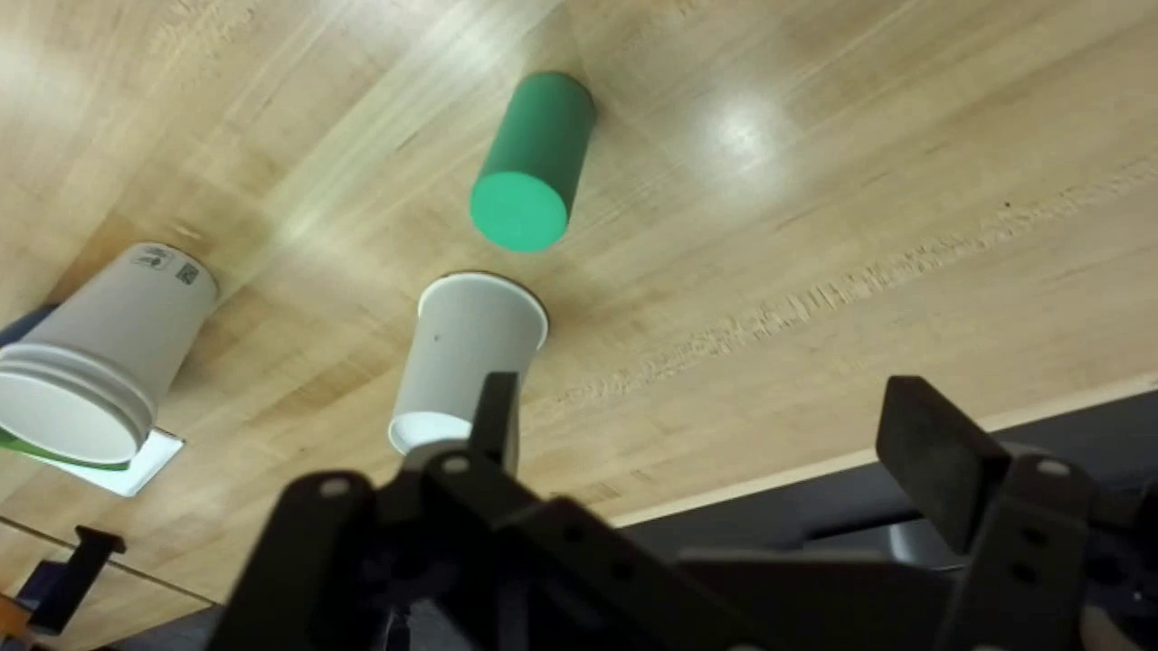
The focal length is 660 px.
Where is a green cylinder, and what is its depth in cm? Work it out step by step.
Pixel: (528, 177)
Opposite edges: (492, 143), (578, 179)
Apparent size = √((578 − 492)² + (179 − 143)²) = 93 px
Actual size ≈ 3.5 cm
Depth = focal length × actual size ÷ apparent size = 660 × 3.5 ÷ 93 = 24.8 cm
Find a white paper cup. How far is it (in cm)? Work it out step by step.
Pixel: (90, 367)
Opposite edges: (45, 448), (150, 243)
Apparent size = √((150 − 45)² + (448 − 243)²) = 230 px
Actual size ≈ 12.6 cm
Depth = focal length × actual size ÷ apparent size = 660 × 12.6 ÷ 230 = 36.2 cm
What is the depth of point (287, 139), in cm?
33.3
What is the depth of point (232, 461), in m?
0.600
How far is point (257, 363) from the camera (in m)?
0.479
